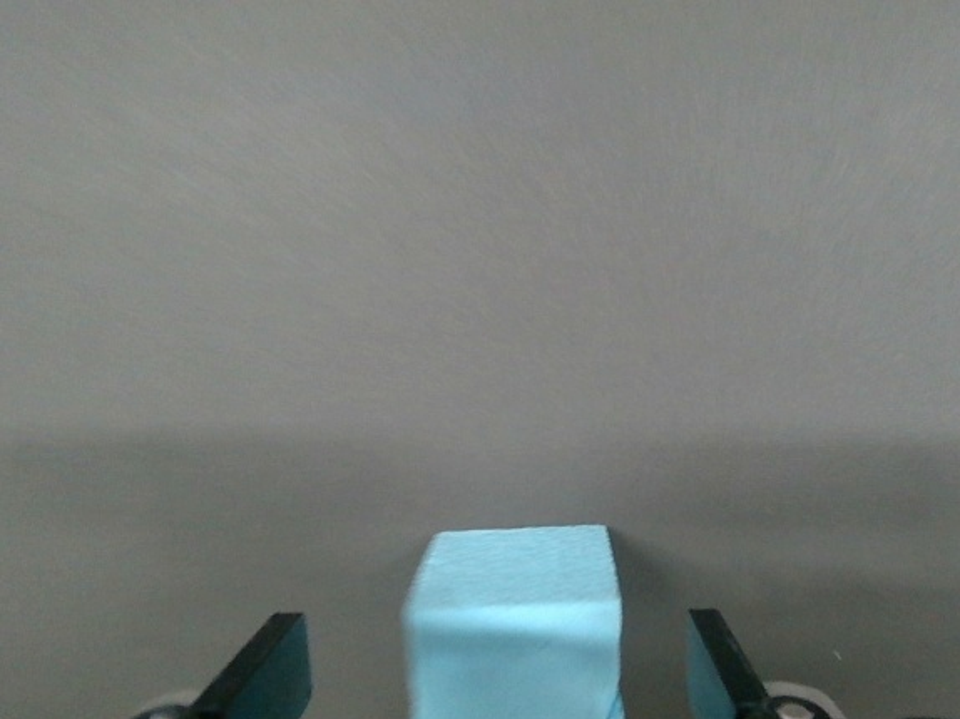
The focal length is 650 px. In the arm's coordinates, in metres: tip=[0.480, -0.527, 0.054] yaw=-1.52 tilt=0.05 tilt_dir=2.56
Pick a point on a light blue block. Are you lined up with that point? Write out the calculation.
Light blue block: at (514, 662)
Going straight down, the gripper lands at: (502, 640)
Error right in the picture ≈ 0.003 m
Error up in the picture ≈ -0.006 m
Picture right, in the arm's axes = (cos(yaw), sin(yaw)) = (cos(-1.52), sin(-1.52)) = (0.051, -0.999)
Picture up, in the arm's axes = (-sin(yaw), cos(yaw)) = (0.999, 0.051)
Move = error right × picture right + error up × picture up = 0.003 × (0.051, -0.999) + (-0.006) × (0.999, 0.051) = (-0.006, -0.003) m
Goal = tip + move = (0.480, -0.527) + (-0.006, -0.003) = (0.474, -0.530) m
Length of the move = √((-0.006)² + (-0.003)²) = 0.007 m
Lined up (within 0.02 m)? 0.007 < 0.02, so yes
